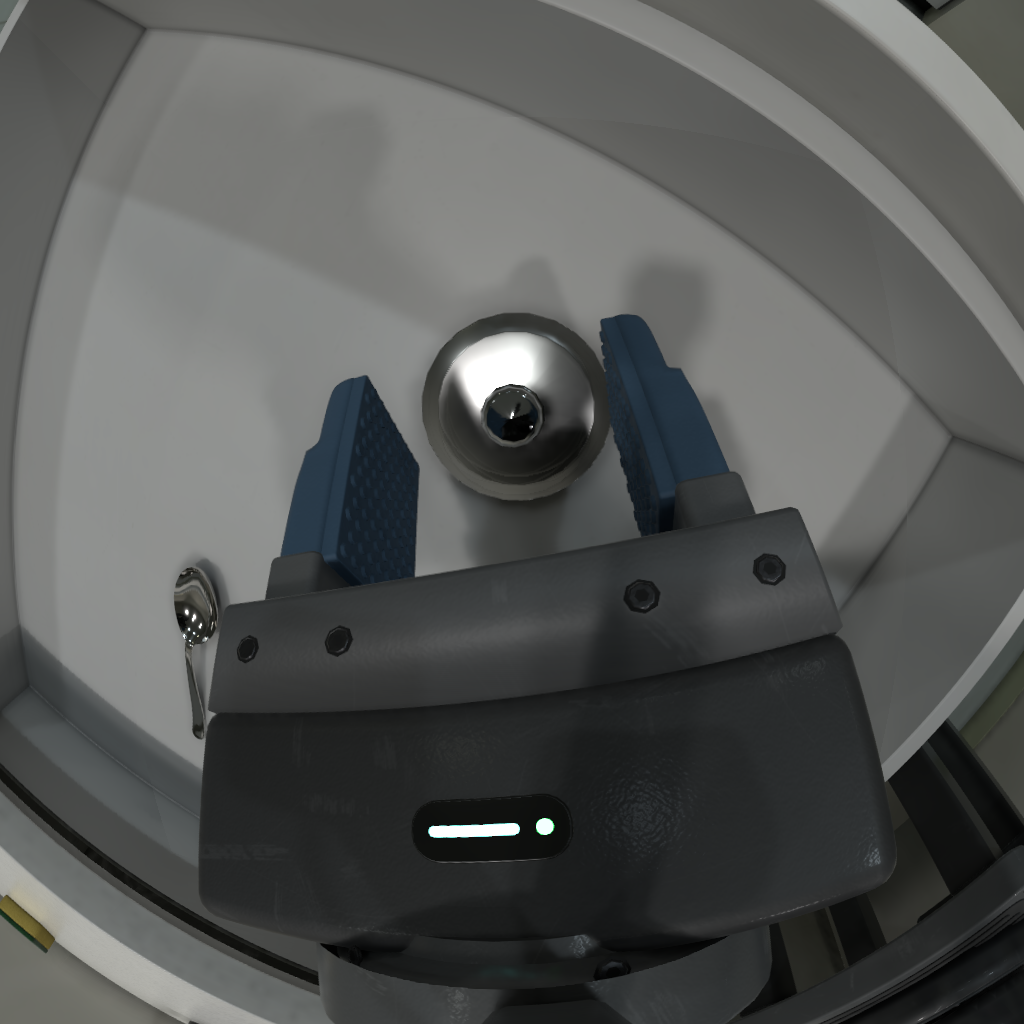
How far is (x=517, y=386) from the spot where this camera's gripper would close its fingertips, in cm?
2.7

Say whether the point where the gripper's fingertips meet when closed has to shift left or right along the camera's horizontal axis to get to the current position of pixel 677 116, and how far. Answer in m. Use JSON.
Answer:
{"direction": "right", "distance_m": 0.045}

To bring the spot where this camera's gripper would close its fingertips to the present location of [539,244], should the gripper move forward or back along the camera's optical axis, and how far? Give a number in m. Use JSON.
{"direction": "forward", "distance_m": 0.029}

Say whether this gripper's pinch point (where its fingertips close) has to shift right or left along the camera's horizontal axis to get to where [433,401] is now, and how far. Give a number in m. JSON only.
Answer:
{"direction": "left", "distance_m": 0.024}

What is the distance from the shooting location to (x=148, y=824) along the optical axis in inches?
10.32

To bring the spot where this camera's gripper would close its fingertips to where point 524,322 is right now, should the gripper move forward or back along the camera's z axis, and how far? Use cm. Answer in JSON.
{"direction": "forward", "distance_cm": 3.4}

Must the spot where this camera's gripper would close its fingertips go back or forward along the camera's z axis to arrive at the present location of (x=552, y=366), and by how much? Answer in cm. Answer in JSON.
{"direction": "forward", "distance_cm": 3.6}

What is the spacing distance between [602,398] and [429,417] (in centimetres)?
6.1

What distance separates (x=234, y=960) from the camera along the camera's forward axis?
0.170m

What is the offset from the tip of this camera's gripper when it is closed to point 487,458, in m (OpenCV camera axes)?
(-0.005, 0.010, 0.049)

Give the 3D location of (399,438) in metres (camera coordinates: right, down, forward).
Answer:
(-0.030, -0.020, 0.131)

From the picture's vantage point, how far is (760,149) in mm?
88

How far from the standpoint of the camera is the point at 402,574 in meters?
0.116

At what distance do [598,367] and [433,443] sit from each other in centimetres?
6.4

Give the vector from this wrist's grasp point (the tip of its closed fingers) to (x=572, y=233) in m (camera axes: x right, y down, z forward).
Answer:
(0.025, -0.067, 0.027)

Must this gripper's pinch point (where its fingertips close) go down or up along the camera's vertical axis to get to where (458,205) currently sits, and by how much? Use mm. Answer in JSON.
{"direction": "up", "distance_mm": 79}

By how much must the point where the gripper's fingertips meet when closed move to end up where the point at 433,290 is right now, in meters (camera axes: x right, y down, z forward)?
(-0.024, -0.049, 0.037)

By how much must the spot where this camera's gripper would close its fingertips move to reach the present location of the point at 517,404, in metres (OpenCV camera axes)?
(0.005, -0.004, 0.023)

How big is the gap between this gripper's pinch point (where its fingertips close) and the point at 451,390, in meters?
0.047

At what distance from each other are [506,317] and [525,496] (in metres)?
0.064
